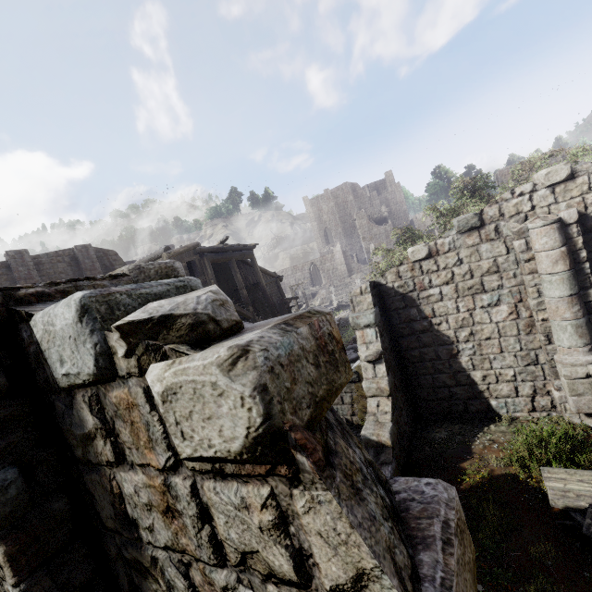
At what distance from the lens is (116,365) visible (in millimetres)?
1435

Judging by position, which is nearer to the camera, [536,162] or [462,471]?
[462,471]

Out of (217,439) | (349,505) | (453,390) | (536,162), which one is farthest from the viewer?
(536,162)

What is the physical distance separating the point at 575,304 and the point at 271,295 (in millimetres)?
19978

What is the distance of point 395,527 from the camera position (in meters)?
1.21

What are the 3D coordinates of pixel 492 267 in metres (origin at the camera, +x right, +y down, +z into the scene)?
(5.67, -0.81, 8.54)

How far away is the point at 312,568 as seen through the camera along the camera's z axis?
1.10 m

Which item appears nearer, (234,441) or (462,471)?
(234,441)

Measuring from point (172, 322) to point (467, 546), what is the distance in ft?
5.61

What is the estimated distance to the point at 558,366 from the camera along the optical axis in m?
7.88

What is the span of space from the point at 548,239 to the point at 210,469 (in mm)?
9294

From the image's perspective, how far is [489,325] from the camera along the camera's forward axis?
885 cm

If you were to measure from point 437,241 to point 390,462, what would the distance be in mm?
6357

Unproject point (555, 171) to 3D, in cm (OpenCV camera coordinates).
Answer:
(653, -313, 745)

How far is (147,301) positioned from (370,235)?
189 ft

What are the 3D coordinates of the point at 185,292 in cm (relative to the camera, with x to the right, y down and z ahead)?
(-70, -2, 188)

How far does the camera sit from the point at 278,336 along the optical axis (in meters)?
1.16

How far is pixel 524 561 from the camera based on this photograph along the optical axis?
5.16m

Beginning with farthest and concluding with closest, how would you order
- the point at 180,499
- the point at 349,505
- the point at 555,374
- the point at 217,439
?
the point at 555,374, the point at 180,499, the point at 217,439, the point at 349,505

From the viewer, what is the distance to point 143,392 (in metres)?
1.37

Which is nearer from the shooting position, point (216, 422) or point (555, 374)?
point (216, 422)

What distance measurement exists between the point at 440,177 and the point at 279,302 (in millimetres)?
76756

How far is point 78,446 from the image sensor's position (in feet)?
5.96
